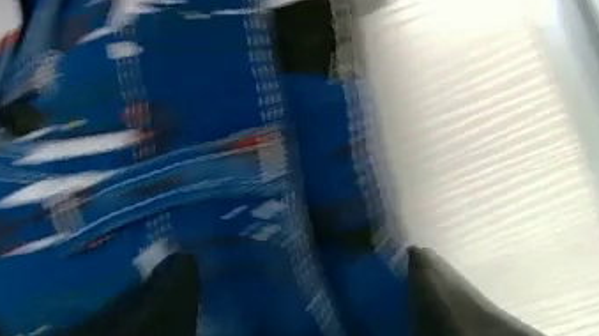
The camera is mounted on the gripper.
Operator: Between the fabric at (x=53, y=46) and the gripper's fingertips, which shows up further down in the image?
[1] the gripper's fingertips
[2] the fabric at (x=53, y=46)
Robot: 1
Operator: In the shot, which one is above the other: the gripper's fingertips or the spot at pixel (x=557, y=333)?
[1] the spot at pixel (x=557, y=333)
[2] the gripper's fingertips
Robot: 2
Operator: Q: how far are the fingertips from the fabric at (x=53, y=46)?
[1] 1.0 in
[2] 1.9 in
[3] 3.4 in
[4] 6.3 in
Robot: 4
